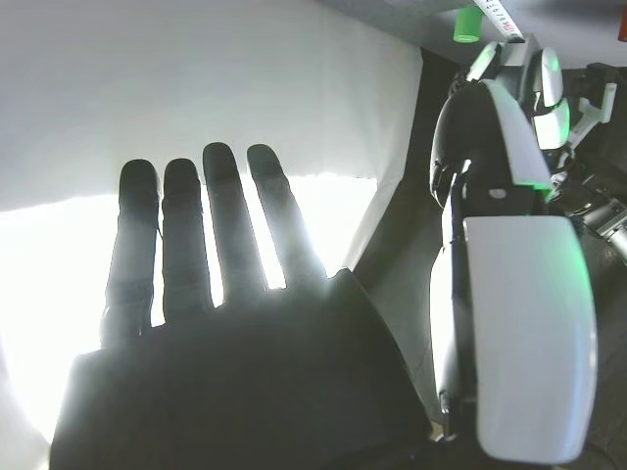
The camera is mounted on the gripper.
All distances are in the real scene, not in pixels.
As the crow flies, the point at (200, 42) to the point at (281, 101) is 4.1 in.
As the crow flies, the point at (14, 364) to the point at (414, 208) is 28.2 in.
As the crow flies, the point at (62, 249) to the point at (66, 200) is 2.1 in.
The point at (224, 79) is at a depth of 12.9 in.
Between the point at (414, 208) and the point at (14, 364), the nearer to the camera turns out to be the point at (14, 364).
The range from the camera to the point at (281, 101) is 14.6 in.
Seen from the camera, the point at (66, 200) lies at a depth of 11.4 in.
